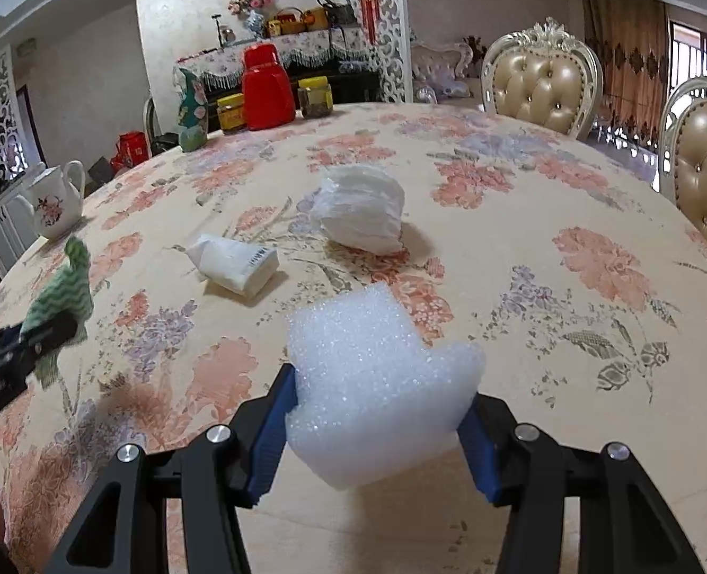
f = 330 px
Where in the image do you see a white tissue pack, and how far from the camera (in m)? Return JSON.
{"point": [233, 262], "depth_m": 0.241}

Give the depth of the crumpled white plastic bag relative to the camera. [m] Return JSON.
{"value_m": 0.231}

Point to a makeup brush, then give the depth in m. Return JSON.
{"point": null, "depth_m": null}

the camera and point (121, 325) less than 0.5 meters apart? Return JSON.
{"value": true}

